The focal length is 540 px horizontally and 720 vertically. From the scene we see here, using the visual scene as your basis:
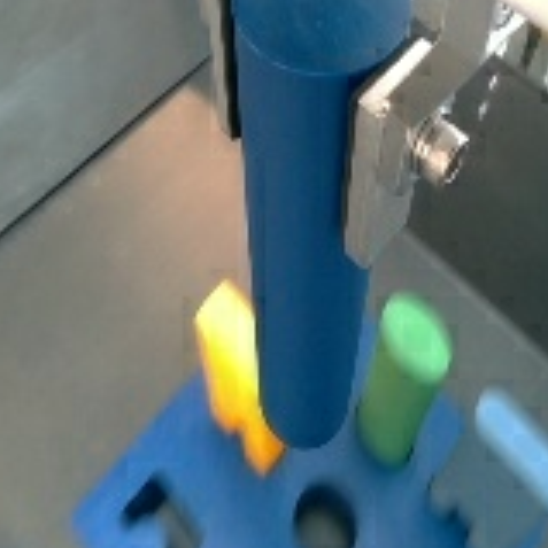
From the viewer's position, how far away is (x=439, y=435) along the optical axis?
37.7 centimetres

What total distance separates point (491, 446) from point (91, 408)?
0.306m

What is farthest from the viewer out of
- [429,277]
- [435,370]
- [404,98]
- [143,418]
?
[429,277]

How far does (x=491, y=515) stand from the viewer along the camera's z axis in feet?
0.998

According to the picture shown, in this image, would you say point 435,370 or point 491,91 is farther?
point 491,91

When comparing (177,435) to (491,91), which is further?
(491,91)

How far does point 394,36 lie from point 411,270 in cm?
39.8

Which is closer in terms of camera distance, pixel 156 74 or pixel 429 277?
pixel 429 277

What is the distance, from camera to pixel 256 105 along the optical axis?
12.1 cm

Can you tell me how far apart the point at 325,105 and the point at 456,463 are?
0.244 meters

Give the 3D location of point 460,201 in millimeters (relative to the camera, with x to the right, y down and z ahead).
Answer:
(161, -47, 462)

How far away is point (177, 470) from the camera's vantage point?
367mm

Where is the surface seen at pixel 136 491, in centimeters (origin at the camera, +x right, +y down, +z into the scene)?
(-9.2, 10.9, 36.1)

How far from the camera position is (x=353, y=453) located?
372mm

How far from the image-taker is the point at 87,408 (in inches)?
17.18

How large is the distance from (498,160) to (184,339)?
28.1cm

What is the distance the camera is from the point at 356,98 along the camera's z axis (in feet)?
0.366

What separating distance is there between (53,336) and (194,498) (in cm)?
18.7

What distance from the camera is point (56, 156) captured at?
0.528 meters

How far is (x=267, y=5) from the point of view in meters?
0.117

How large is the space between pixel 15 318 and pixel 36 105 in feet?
0.521

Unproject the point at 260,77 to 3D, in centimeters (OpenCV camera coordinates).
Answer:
(-0.3, -3.2, 11.5)

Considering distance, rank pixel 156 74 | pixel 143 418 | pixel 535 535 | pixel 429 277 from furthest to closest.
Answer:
pixel 156 74, pixel 429 277, pixel 143 418, pixel 535 535
